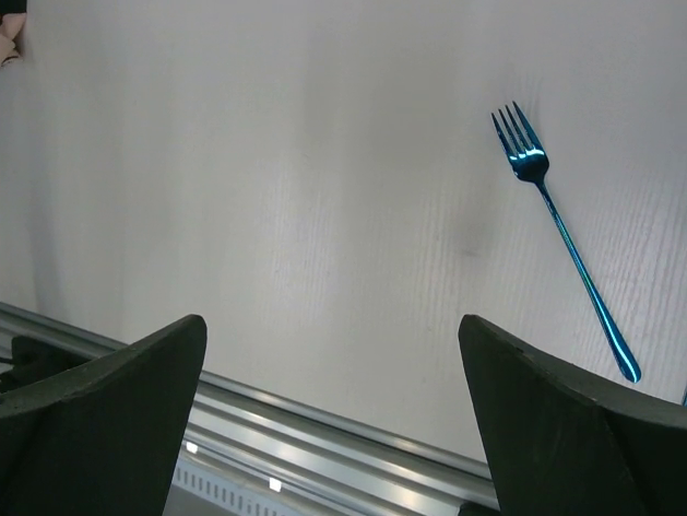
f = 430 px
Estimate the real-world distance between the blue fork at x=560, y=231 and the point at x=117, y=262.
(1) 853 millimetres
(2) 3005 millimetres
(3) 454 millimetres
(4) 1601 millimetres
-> (3) 454 millimetres
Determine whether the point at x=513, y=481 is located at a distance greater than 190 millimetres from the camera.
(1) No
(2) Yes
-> (1) No
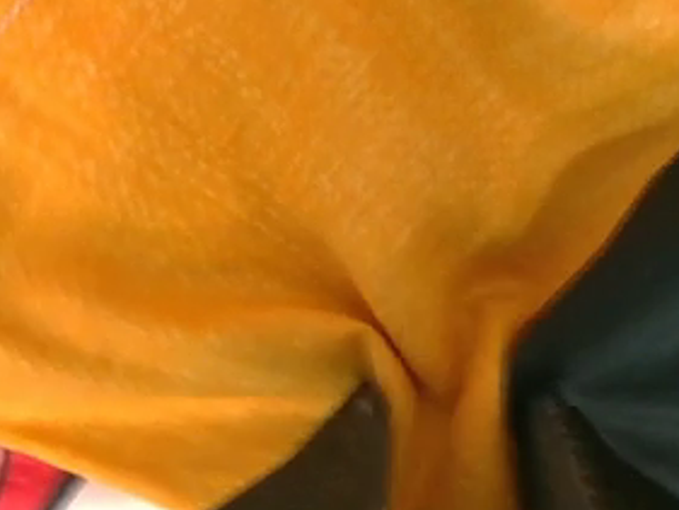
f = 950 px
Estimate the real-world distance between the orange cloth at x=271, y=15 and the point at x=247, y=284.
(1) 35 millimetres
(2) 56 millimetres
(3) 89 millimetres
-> (1) 35 millimetres
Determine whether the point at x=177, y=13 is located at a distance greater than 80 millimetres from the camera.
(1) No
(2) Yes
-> (2) Yes
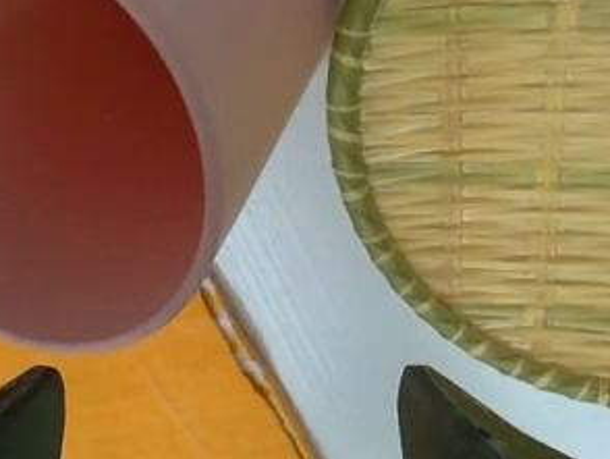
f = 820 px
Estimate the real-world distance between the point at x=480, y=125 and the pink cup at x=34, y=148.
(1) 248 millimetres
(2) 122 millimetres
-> (2) 122 millimetres
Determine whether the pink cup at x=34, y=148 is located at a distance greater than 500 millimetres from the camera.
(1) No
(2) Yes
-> (1) No
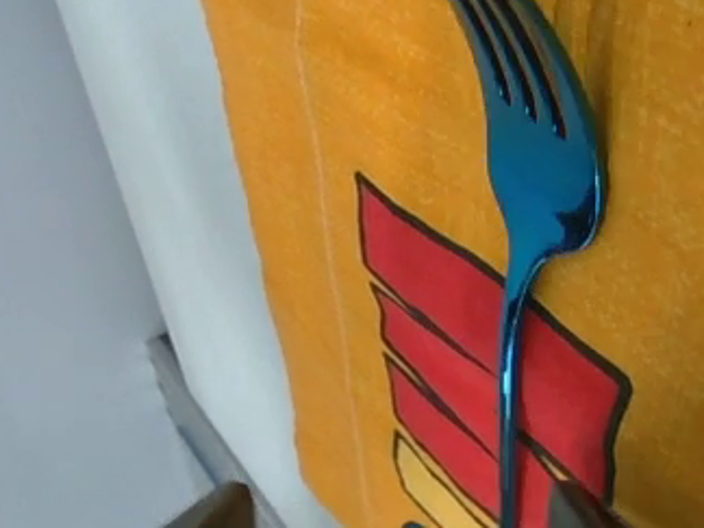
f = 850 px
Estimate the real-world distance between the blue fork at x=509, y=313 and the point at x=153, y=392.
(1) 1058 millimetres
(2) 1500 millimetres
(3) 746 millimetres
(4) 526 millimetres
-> (4) 526 millimetres
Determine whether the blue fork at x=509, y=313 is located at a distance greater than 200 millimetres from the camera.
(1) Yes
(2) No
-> (2) No
